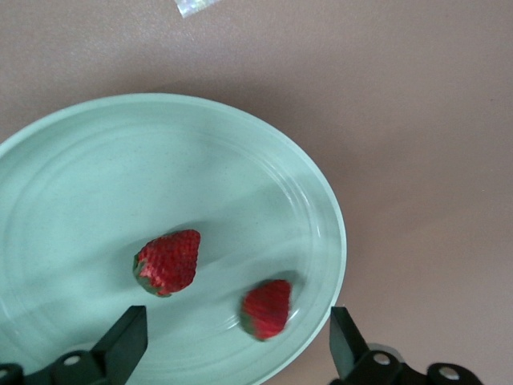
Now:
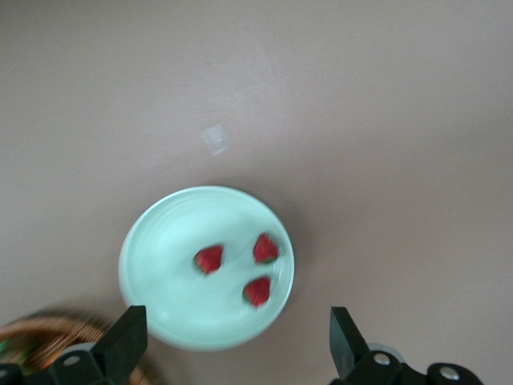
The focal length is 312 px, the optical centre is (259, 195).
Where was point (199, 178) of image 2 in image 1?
[144, 75]
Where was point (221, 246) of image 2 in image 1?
[196, 233]
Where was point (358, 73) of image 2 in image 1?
out of view
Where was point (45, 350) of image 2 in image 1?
out of view
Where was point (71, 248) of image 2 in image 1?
out of view
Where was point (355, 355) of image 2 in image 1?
on the gripper
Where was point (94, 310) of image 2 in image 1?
out of view
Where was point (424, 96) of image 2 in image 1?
out of view
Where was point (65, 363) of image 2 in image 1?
on the gripper
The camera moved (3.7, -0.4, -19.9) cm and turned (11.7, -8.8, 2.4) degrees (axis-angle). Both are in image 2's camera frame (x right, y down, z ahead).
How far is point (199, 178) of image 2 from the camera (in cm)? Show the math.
In image 1: (144, 75)
Lens distortion: small
Corrected for the turn = (144, 75) rotated by (-11.7, 8.8, -2.4) degrees = (197, 151)
Shift in y = 151 − 178 = -27 px
Pixels from centre = 151 − 195 = -44 px
Depth = (focal length × move down − pixels from centre × move ahead) / shift = (312 × (-0.4) − (-44) × (-19.9)) / (-27) = (-124.8 − 875.6) / (-27) = -1000.4 / (-27) = 37.1 cm
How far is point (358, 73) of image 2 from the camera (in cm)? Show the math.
In image 1: out of view, so can't triangulate
Depth by eye ≈ 35.7 cm
